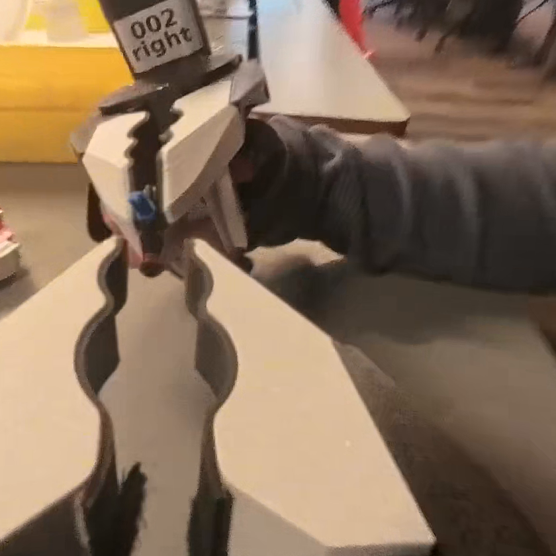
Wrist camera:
The spot at pixel column 343, row 412 sits 0.09 meters from the camera.
From the viewpoint of this photo, the spot at pixel column 270, row 253 is 0.37 meters away.
When the blue pin at column 142, row 208 and the desk at column 319, row 62 are compared by distance to the camera, the closer is the blue pin.
